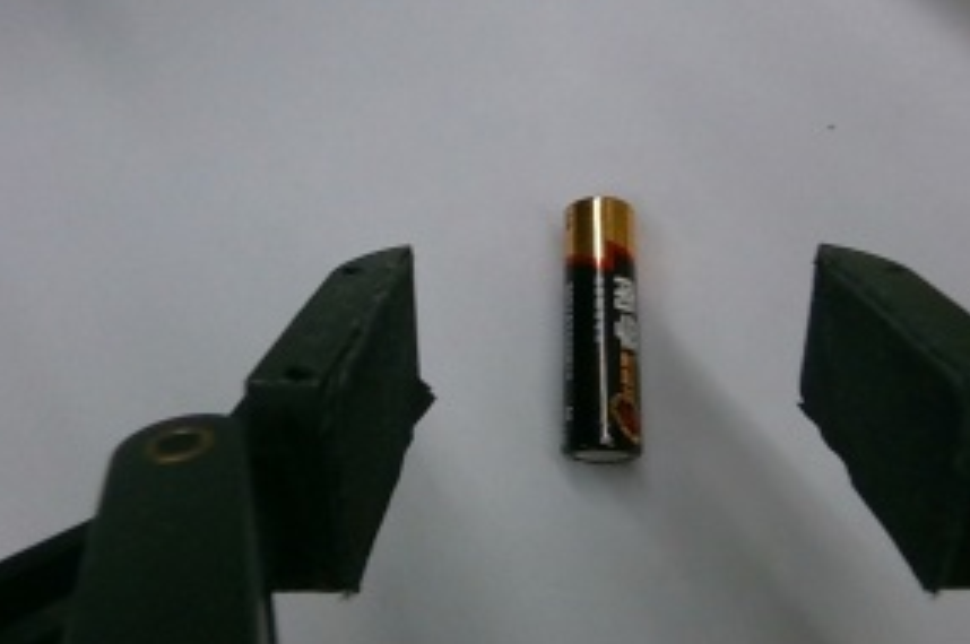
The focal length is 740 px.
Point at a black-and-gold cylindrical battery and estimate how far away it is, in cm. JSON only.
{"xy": [598, 391], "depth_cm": 12.7}
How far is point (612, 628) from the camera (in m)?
0.122
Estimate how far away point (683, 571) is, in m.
0.125
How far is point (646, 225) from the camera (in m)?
0.154
